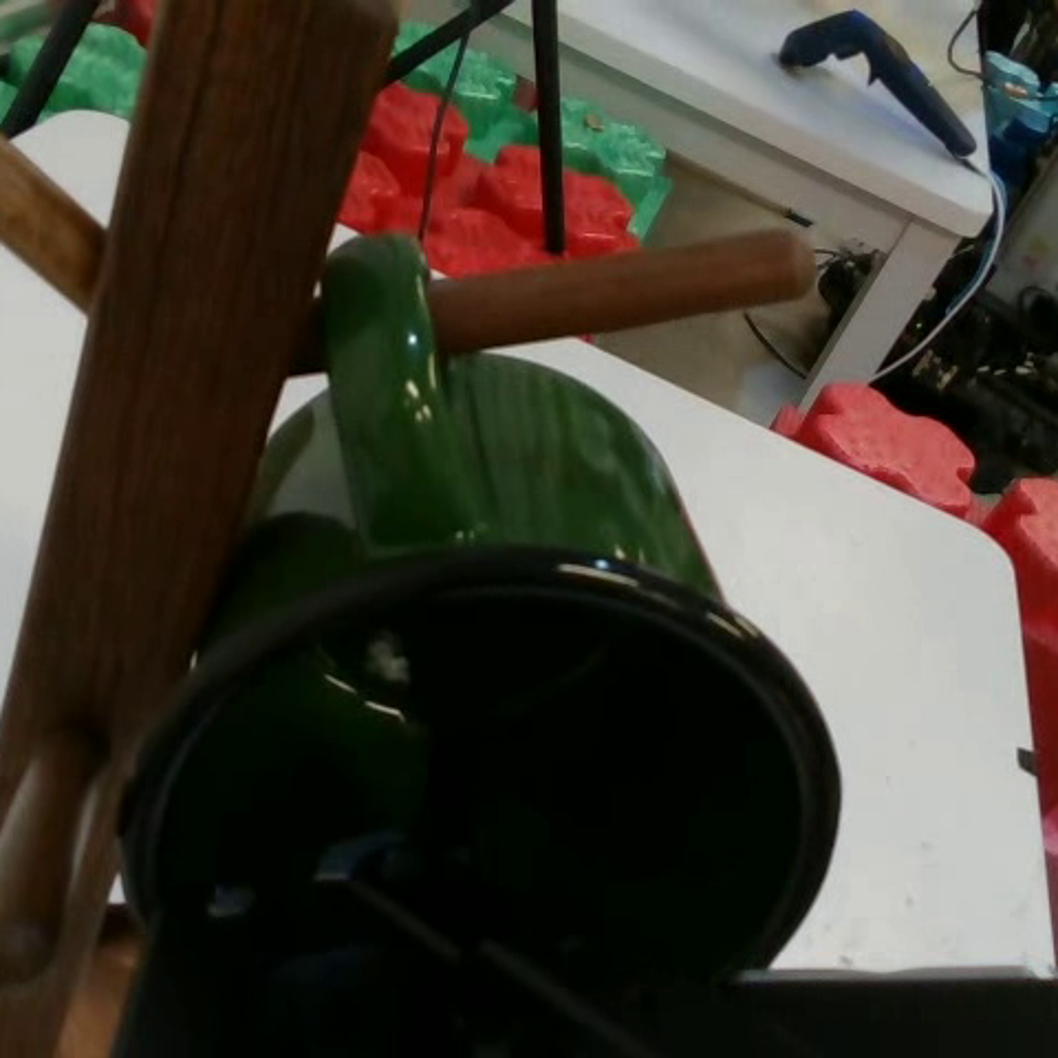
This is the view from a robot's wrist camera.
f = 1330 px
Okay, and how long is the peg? 0.045 m
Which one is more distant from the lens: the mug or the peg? The mug
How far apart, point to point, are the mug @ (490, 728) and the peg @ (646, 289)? 0.110 m
